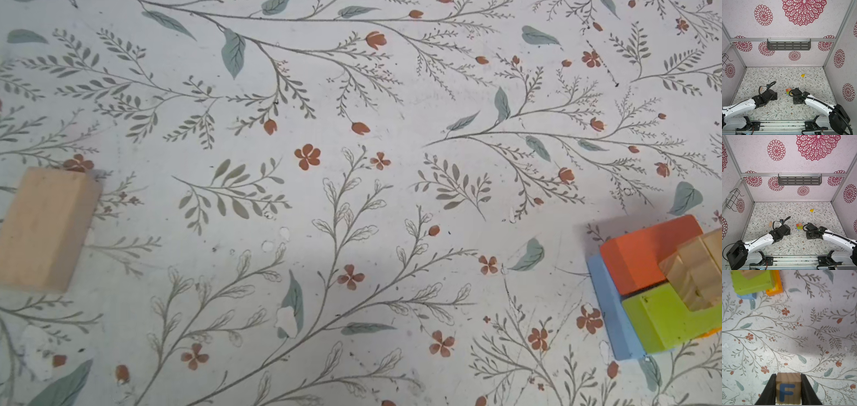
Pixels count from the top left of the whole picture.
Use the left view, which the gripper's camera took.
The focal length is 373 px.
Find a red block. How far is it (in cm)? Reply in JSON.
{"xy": [641, 258], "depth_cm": 21.1}
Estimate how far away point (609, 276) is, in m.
0.221
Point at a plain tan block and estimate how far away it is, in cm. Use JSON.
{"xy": [41, 230], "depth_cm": 18.6}
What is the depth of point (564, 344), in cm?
22.0
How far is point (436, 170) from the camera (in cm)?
24.6
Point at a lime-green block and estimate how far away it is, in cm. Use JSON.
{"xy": [663, 316], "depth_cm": 20.1}
